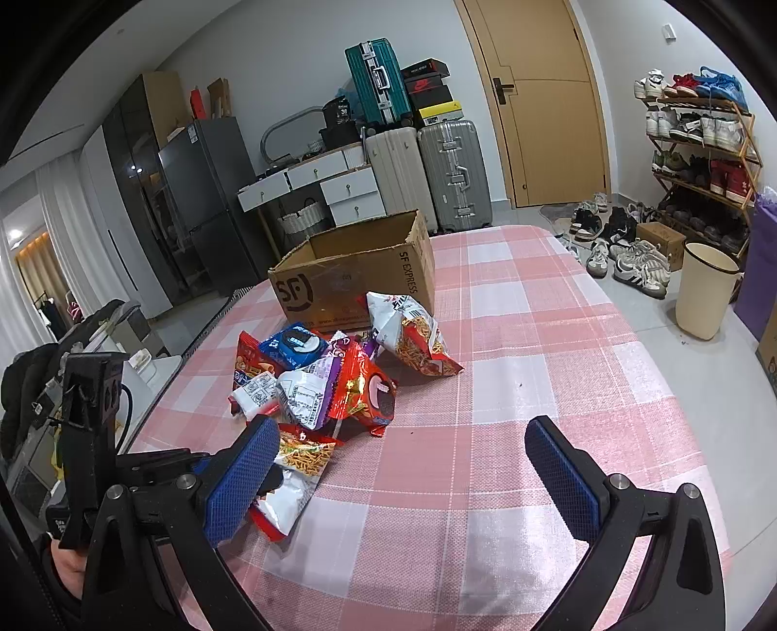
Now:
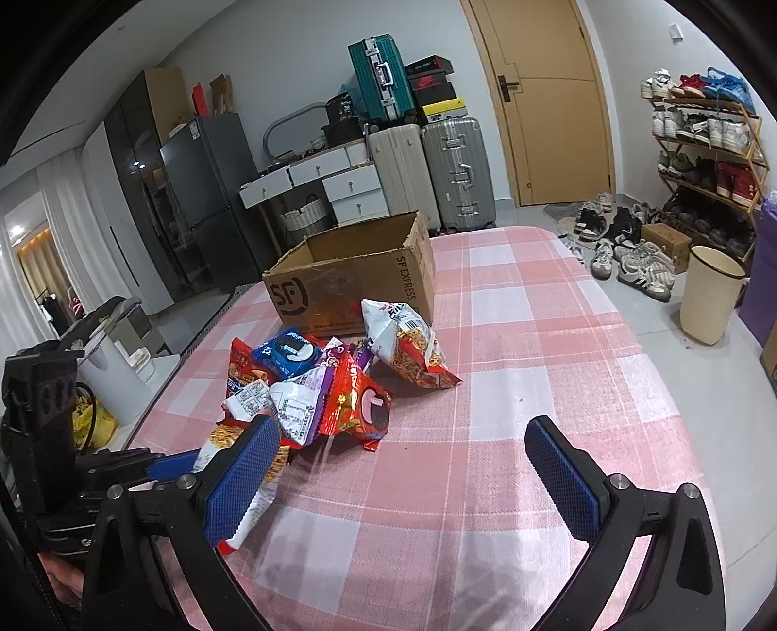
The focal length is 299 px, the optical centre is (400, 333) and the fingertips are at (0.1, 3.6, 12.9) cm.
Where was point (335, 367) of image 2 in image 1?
[342, 358]
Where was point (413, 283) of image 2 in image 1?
[415, 278]
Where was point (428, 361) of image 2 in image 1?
[431, 348]
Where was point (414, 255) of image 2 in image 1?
[416, 251]
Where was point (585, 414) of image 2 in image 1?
[583, 397]
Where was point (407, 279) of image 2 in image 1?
[409, 274]
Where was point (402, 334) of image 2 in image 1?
[407, 322]
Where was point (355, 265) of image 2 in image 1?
[359, 261]
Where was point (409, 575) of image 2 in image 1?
[417, 555]
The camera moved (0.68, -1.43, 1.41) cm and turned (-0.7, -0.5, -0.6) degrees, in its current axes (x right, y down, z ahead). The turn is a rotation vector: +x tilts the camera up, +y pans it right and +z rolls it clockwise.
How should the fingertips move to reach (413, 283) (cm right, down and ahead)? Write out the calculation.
Match in image 1: (415, 278)
Lens distortion: small
Without the rotation = (415, 278) rotated by (0.7, 0.5, 0.6) degrees = (418, 274)
Disparity in y = 274 − 283 = -9 px, too small to triangulate
Depth ≈ 36.8 cm
Right of the camera = (x − centre x) × depth / focal length = (413 − 400) × 36.8 / 299 = 1.6 cm
Down from the camera = (y − centre y) × depth / focal length = (283 − 333) × 36.8 / 299 = -6.2 cm
Offset = (right, down, depth) − fingertips = (1.6, -6.2, 36.8) − (0.1, 3.6, 12.9) = (1.5, -9.8, 23.9) cm
Would closing now pinch that exact spot? no
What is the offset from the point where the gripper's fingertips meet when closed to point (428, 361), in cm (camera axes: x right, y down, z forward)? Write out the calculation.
Match in image 1: (431, 348)
Lens distortion: small
Without the rotation = (431, 348) rotated by (0.7, 0.5, 0.6) degrees = (433, 345)
Disparity in y = 345 − 361 = -16 px
Pixels from centre = 345 − 333 = 12 px
Depth = (focal length × move down − pixels from centre × move ahead) / disparity = (299 × (-1.43) − 12 × 1.41) / (-16) = (-427.57 − 16.92) / (-16) = -444.49 / (-16) = 27.8 cm
Right of the camera = (x − centre x) × depth / focal length = (428 − 400) × 27.8 / 299 = 2.6 cm
Down from the camera = (y − centre y) × depth / focal length = (361 − 333) × 27.8 / 299 = 2.6 cm
Offset = (right, down, depth) − fingertips = (2.6, 2.6, 27.8) − (0.1, 3.6, 12.9) = (2.5, -1.0, 14.9) cm
Would closing now pinch that exact spot? no
